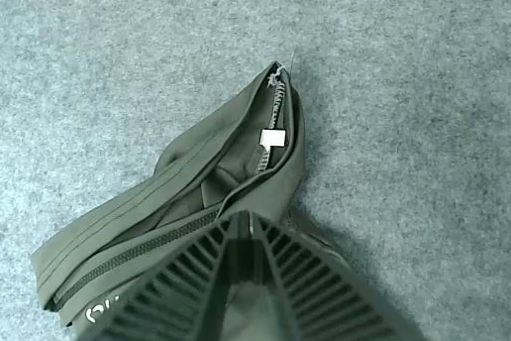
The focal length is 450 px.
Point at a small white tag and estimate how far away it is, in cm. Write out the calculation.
Position in the image: (270, 137)
Opposite edges: (261, 139), (284, 141)
Size in the image = √((284 - 261)² + (141 - 139)²) = 23 px
Physical size ≈ 1.5 cm
Depth = focal length · physical size / size in the image = 450 · 1.5 / 23 = 29.3 cm
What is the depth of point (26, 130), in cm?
36.7
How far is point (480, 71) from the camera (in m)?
0.32
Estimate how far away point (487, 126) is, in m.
0.31
